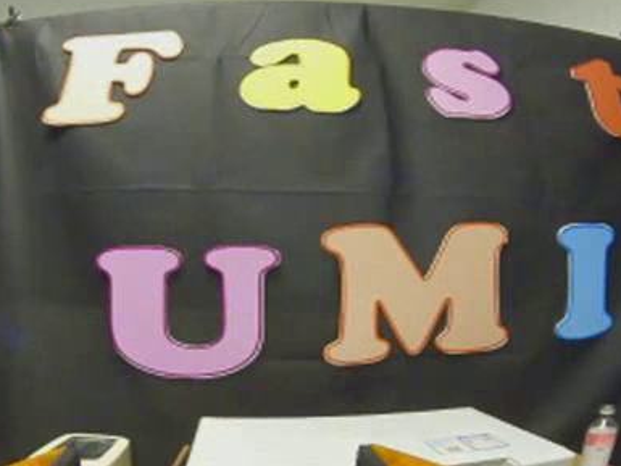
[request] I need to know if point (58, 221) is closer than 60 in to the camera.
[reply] Yes.
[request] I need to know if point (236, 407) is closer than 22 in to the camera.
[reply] No.
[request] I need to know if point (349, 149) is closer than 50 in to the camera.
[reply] Yes.
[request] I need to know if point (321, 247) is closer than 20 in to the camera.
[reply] No.
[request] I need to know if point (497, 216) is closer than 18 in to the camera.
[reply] No.
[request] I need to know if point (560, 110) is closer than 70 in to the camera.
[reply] Yes.
